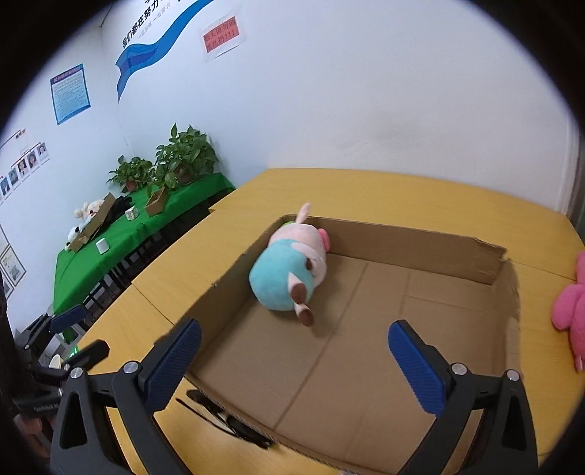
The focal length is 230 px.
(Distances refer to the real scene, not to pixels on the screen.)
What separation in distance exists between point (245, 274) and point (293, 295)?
138 millimetres

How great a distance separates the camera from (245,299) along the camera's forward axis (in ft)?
1.308

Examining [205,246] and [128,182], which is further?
[128,182]

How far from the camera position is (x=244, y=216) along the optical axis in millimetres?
682

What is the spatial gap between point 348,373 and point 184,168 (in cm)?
117.8

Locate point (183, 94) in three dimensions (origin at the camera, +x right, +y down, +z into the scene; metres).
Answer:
(-0.647, -0.927, 0.950)

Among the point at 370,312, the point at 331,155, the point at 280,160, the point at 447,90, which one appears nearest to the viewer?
the point at 370,312

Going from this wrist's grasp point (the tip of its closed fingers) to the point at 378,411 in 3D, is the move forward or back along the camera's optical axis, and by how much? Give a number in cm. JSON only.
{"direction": "forward", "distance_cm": 8.1}

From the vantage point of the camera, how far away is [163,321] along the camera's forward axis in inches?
15.86

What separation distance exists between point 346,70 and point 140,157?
1989 millimetres

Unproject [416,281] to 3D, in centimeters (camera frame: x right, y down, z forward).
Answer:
(21.4, 5.0, 35.1)

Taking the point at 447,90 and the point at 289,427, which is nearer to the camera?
the point at 289,427

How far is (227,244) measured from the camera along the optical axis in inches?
22.67

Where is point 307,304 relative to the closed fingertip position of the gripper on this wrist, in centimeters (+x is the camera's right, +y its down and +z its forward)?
(2.1, 5.0, 23.7)

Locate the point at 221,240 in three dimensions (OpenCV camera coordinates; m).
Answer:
(-0.203, -0.035, 0.601)

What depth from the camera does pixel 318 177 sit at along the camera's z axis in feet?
2.681

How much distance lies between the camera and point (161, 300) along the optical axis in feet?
1.481

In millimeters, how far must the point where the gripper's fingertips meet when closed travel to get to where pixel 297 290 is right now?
158

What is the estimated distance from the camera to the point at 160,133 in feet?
4.172

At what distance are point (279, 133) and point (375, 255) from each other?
743mm

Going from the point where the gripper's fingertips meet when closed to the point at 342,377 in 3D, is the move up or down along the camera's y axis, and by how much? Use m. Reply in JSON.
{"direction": "down", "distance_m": 0.128}

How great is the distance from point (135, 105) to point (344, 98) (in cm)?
172.2

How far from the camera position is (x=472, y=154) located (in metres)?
0.528

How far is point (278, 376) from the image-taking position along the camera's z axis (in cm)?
27.7

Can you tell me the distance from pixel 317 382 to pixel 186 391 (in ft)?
0.667

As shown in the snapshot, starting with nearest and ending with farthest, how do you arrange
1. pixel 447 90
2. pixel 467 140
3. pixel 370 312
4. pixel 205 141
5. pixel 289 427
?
1. pixel 289 427
2. pixel 370 312
3. pixel 447 90
4. pixel 467 140
5. pixel 205 141

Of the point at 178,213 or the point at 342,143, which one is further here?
the point at 178,213
